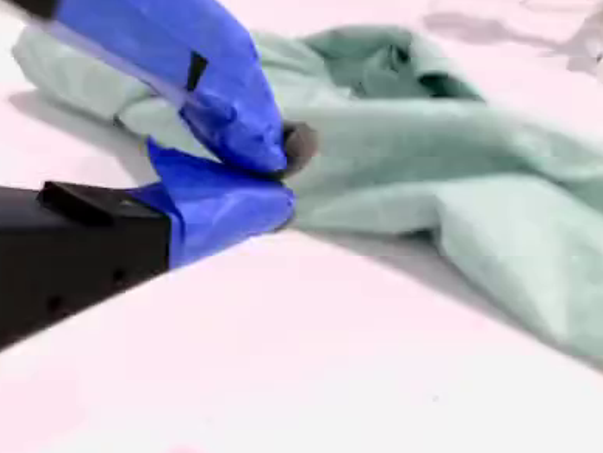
the spot at pixel (340,432) vs the spot at pixel (217,315) farther: the spot at pixel (217,315)
depth separation the spot at pixel (67,388) to the spot at pixel (276,312): 3 cm
closer to camera (the spot at pixel (19,433) vs the spot at pixel (244,352)): the spot at pixel (19,433)
camera range to the spot at pixel (301,442): 17 cm
